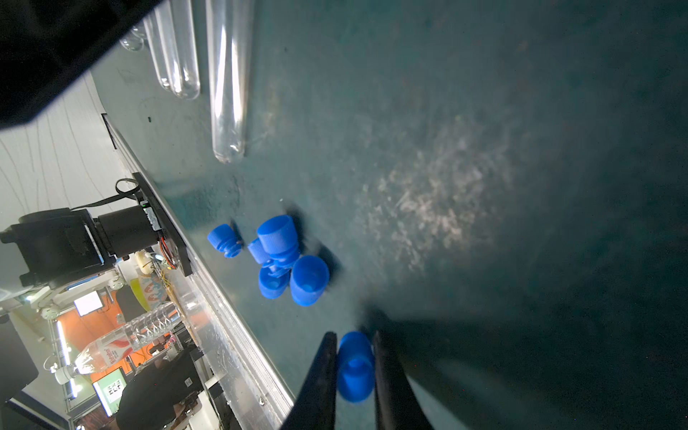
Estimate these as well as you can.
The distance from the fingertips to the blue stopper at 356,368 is 12 mm.
